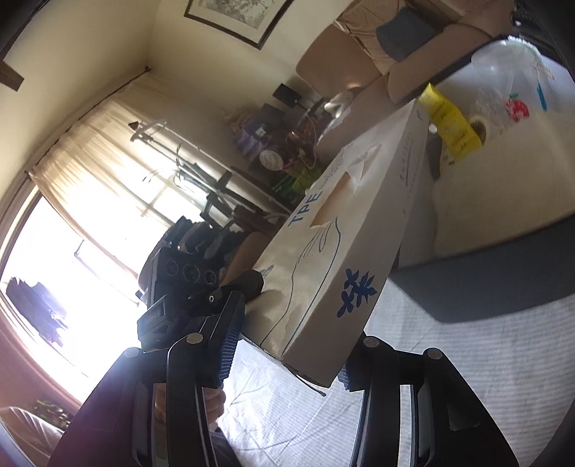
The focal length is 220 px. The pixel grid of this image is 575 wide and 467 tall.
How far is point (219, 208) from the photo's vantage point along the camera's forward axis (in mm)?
1441

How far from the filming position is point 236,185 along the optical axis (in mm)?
1686

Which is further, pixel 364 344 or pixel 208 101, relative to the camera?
pixel 208 101

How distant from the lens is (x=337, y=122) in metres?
1.12

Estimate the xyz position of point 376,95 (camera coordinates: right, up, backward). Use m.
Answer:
(0.483, 0.732, -0.895)

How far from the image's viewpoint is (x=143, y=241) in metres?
1.54

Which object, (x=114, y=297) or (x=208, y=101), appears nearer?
(x=114, y=297)

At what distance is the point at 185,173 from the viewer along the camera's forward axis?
148.9 cm

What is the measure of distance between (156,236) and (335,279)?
184.2cm

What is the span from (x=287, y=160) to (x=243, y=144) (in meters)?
0.49

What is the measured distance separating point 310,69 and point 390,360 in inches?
71.89

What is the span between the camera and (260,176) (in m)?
2.08

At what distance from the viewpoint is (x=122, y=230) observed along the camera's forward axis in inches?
57.64

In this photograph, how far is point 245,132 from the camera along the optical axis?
188.7 centimetres

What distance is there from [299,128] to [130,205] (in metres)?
1.45

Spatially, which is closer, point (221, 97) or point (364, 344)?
point (364, 344)

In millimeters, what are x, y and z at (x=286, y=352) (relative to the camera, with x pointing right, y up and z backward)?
(2, -41, -72)
